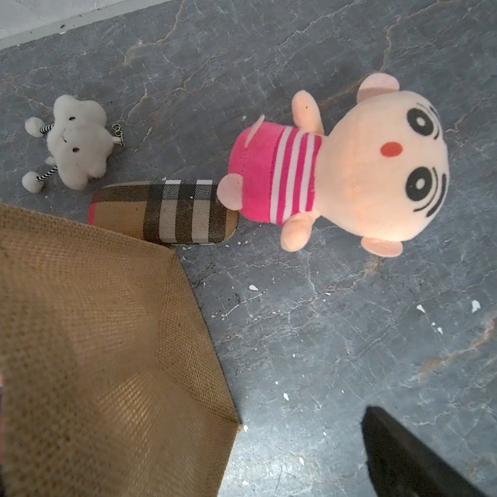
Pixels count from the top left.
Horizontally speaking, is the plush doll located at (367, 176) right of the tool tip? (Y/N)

Y

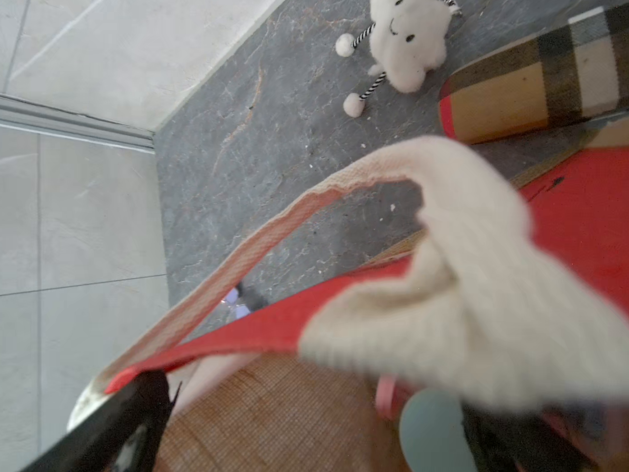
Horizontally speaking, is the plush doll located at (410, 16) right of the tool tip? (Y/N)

Y

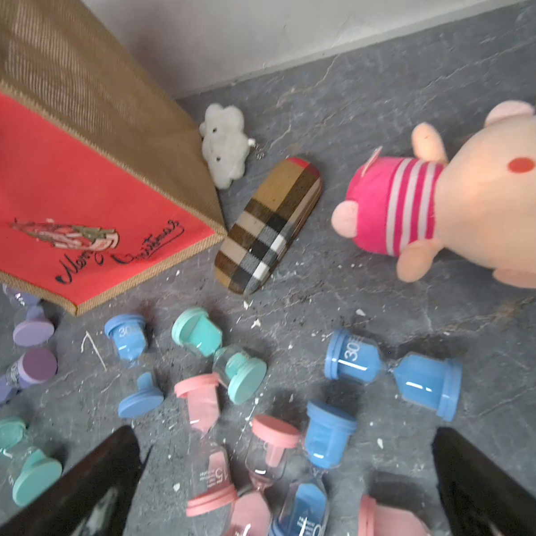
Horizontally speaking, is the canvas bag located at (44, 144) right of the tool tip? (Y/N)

N

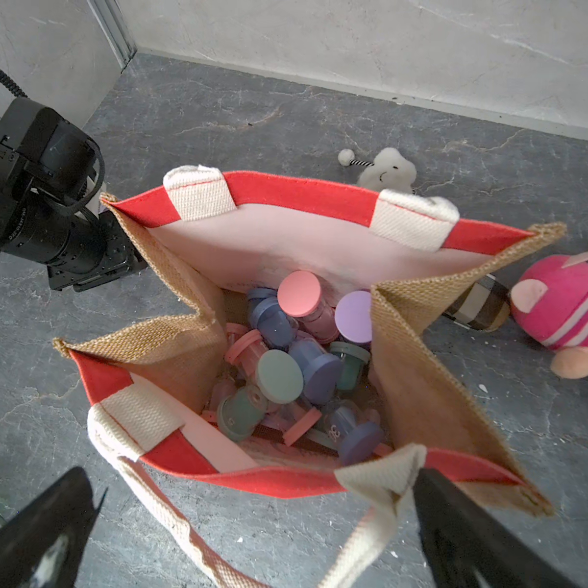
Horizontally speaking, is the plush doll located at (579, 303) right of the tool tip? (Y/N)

Y

